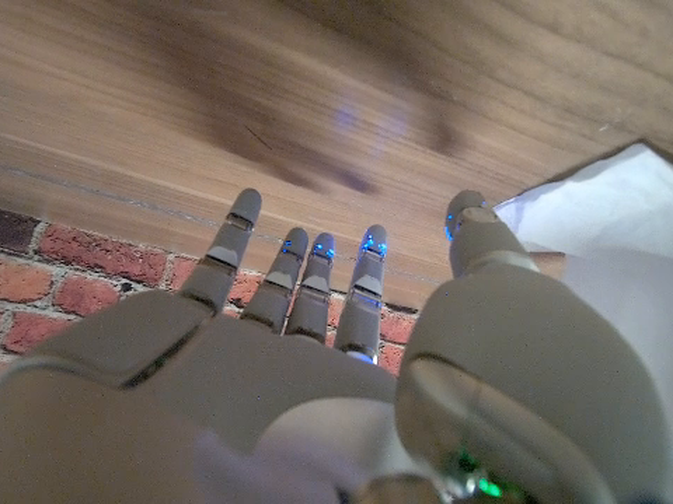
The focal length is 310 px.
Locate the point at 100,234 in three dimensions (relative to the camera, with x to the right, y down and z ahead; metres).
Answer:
(-0.405, -0.027, 0.532)

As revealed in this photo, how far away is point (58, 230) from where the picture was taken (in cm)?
51.5

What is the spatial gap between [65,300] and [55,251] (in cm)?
7.7

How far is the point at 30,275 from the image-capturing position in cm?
49.5

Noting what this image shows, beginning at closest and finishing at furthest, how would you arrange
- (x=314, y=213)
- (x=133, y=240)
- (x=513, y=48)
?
(x=513, y=48) → (x=314, y=213) → (x=133, y=240)

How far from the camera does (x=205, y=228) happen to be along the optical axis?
372 millimetres

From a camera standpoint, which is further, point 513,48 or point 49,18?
point 49,18

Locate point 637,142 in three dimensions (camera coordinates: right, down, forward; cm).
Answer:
(11.9, -4.0, 12.5)

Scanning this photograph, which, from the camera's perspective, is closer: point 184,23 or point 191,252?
point 184,23

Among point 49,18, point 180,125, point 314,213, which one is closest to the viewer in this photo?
point 49,18

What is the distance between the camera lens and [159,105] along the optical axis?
0.528 feet

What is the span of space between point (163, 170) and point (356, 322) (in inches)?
7.74

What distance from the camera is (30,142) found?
9.08 inches

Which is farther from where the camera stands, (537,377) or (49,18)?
(49,18)

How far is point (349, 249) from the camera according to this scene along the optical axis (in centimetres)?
34.1

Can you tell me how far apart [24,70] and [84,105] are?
0.025m

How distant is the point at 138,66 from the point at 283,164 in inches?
3.22

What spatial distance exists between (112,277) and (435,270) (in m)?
0.527

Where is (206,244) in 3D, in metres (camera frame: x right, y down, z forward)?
(-0.190, -0.010, 0.454)

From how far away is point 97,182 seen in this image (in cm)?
28.9

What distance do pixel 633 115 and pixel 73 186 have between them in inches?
16.45

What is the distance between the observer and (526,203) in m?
0.181

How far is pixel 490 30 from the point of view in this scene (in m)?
0.096
